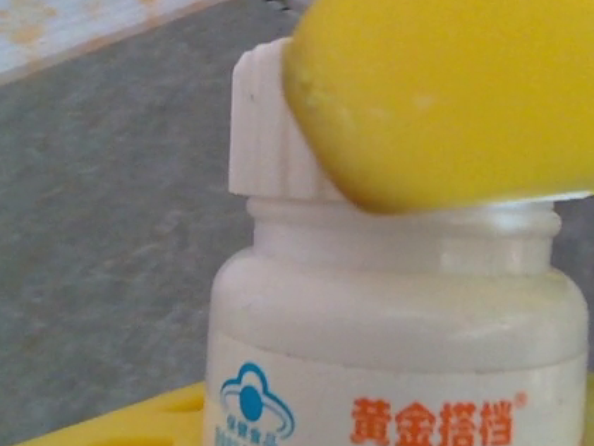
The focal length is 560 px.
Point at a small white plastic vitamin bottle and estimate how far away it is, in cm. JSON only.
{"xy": [398, 357], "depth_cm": 5.1}
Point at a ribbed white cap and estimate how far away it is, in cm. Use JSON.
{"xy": [273, 160], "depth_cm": 5.8}
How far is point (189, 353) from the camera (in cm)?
33.8
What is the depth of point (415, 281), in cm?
5.4
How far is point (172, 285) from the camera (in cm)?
37.0
